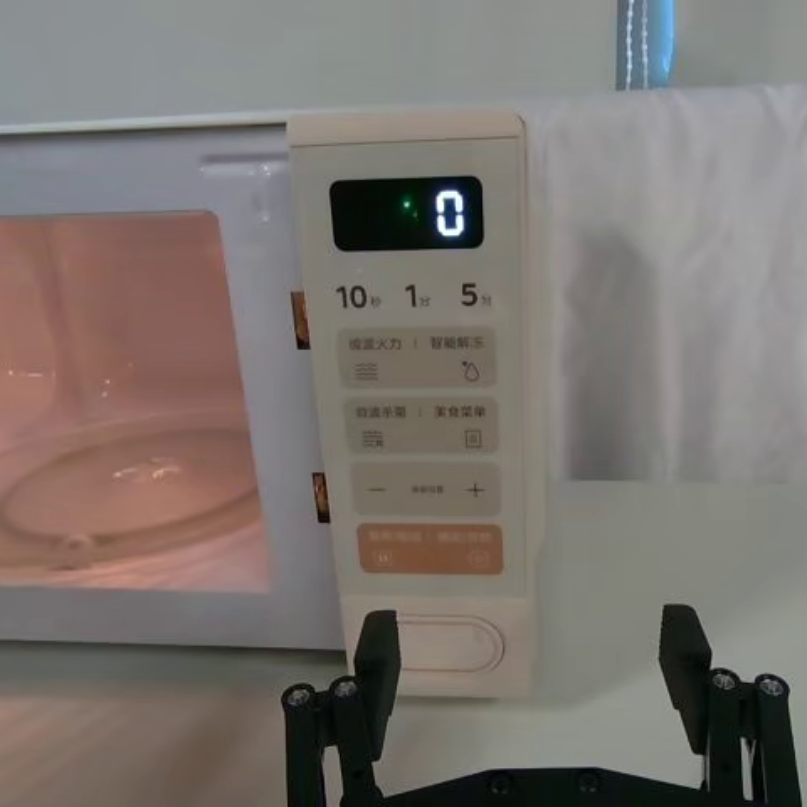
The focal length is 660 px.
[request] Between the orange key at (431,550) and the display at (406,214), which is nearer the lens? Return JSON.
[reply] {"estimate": "display"}
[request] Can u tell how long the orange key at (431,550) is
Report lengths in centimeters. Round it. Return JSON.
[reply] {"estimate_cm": 6}
